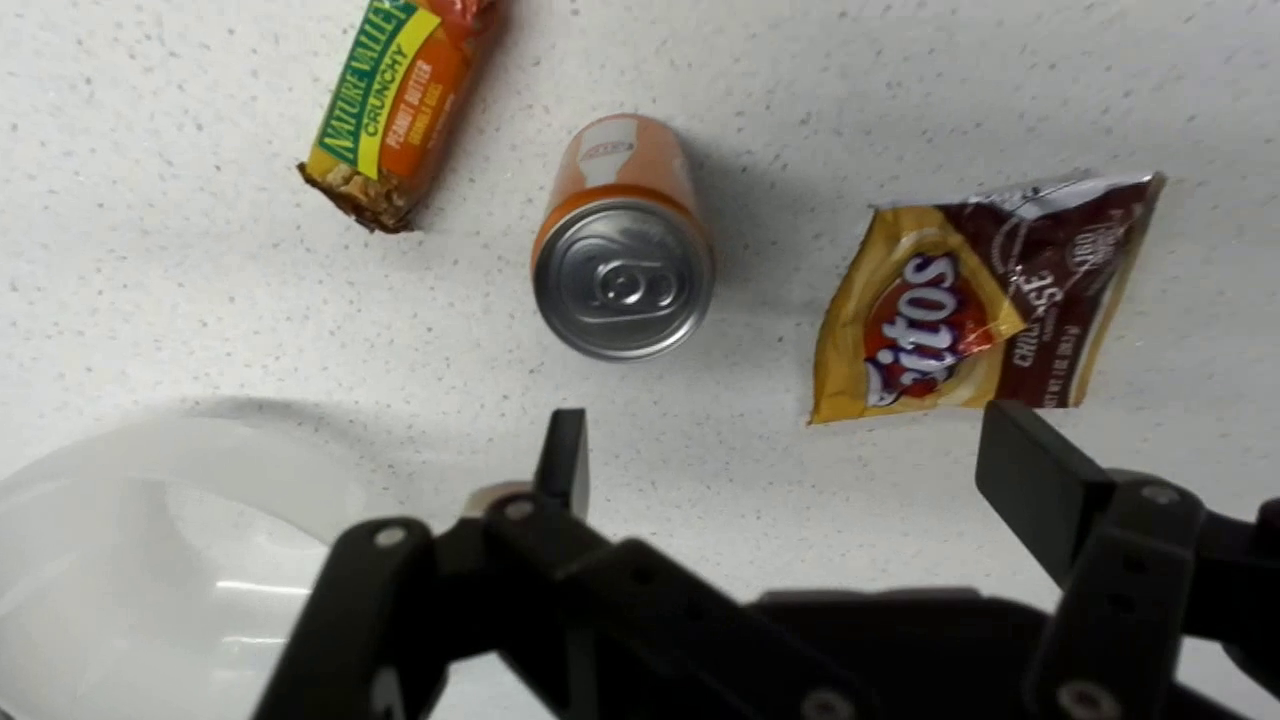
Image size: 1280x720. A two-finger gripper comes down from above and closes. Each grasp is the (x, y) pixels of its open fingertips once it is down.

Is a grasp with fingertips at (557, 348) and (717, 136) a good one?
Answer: Yes

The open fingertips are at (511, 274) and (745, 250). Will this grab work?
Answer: Yes

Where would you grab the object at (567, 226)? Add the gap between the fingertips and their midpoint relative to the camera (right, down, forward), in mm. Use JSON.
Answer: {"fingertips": [[507, 242], [742, 249]], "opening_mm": 74, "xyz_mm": [-7, -33, 229]}

